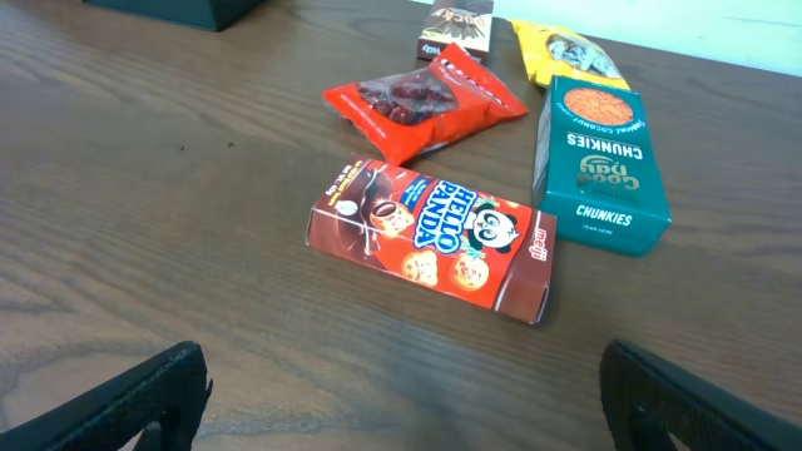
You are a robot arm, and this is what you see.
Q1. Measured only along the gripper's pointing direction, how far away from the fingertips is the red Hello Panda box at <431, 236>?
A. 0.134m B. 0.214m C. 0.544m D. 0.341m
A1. A. 0.134m

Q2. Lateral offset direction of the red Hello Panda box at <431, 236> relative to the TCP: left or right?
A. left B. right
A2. B. right

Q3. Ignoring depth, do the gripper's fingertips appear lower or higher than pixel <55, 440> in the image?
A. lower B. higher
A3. B. higher

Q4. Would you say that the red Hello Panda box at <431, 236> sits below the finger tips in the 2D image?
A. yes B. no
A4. B. no

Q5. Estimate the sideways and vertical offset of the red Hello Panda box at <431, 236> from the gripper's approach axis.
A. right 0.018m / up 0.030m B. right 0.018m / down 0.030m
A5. B. right 0.018m / down 0.030m

